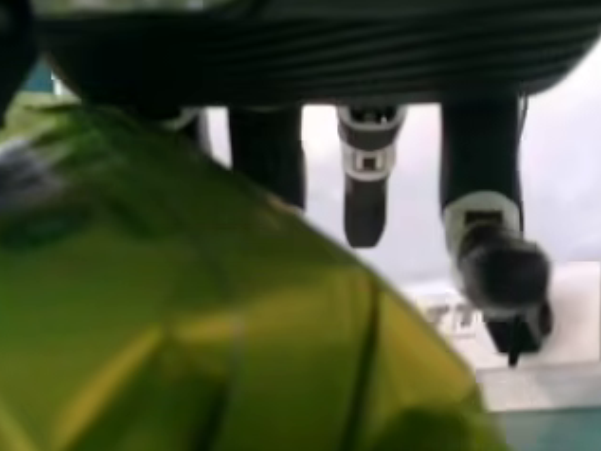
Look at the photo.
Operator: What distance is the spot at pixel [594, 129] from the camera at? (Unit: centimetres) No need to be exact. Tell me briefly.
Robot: The spot at pixel [594, 129] is at a depth of 52 centimetres.
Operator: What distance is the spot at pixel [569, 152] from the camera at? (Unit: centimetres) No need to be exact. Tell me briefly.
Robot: The spot at pixel [569, 152] is at a depth of 53 centimetres.
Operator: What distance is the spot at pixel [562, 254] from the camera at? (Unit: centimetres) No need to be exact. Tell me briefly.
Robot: The spot at pixel [562, 254] is at a depth of 53 centimetres.
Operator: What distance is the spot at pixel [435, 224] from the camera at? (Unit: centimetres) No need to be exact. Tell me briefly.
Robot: The spot at pixel [435, 224] is at a depth of 58 centimetres.
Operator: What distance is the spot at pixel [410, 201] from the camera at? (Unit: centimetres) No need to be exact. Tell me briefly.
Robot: The spot at pixel [410, 201] is at a depth of 60 centimetres.
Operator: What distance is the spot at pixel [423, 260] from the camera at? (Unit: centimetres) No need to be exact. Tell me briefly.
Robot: The spot at pixel [423, 260] is at a depth of 59 centimetres.
